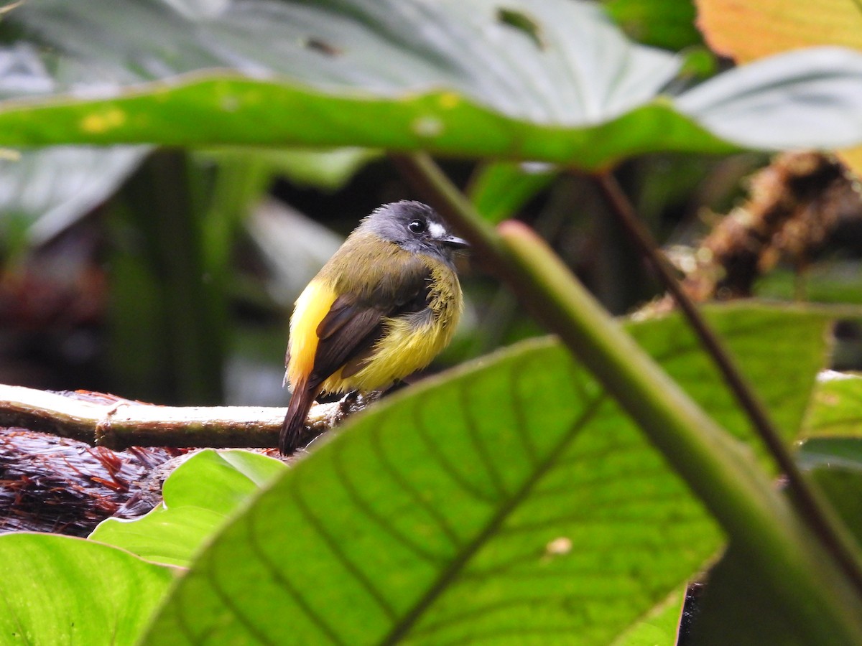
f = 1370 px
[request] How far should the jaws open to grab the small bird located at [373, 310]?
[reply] The small bird located at [373, 310] is roughly 5.1 cm across.
